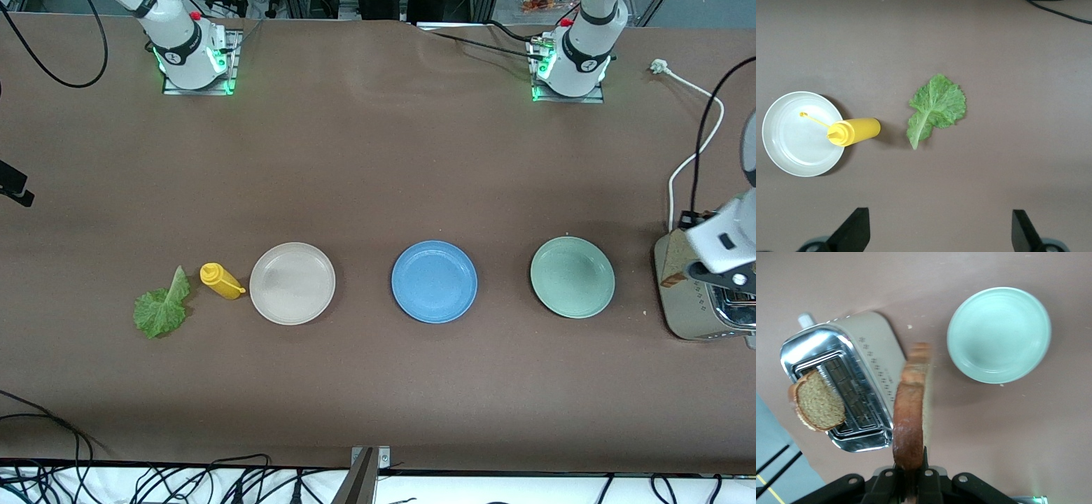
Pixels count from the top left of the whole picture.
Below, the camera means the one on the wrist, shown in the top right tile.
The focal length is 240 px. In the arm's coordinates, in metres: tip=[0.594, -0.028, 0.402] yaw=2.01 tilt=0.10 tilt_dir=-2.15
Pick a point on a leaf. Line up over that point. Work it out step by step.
Leaf: pixel (936, 108)
Going straight down, the gripper lands at: (962, 146)
Error right in the image ≈ -0.054 m
Error up in the image ≈ 0.089 m
Image right, in the arm's axes = (cos(yaw), sin(yaw)) = (cos(2.01), sin(2.01)) = (-0.425, 0.905)
Image up, in the arm's axes = (-sin(yaw), cos(yaw)) = (-0.905, -0.425)
Move = error right × image right + error up × image up = -0.054 × (-0.425, 0.905) + 0.089 × (-0.905, -0.425) = (-0.058, -0.087) m
New position = tip + move = (0.594, -0.028) + (-0.058, -0.087) = (0.536, -0.115) m
Distance to move = √((-0.058)² + (-0.087)²) = 0.105 m
Lined up already (within 0.02 m)? 0.105 ≥ 0.02, so no
